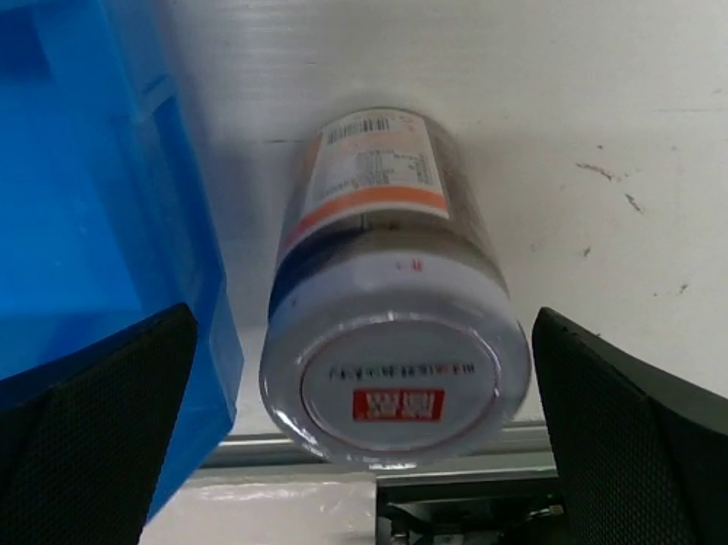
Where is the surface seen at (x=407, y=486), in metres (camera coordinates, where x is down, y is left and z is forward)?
(0.118, -0.024, 0.317)

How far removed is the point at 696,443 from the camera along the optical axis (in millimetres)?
70

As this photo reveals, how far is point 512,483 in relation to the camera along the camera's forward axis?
0.319 meters

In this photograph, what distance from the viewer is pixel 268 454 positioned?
0.300m

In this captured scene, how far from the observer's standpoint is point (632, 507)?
0.089m

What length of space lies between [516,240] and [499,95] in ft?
0.198

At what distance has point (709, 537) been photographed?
6.8 cm

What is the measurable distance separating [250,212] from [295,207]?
0.182 ft

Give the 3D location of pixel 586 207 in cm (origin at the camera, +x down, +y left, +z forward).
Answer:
(-2.5, -8.4, 21.2)

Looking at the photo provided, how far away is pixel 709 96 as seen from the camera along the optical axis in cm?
18.5

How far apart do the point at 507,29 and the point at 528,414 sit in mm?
192

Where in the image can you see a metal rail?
(503, 439)

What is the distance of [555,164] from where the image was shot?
201 mm

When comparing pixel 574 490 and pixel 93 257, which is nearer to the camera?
pixel 574 490

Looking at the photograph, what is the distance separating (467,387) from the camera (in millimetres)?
128

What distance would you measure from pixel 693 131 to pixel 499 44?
7.9cm

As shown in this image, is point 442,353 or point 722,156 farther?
point 722,156

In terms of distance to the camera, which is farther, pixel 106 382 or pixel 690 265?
pixel 690 265
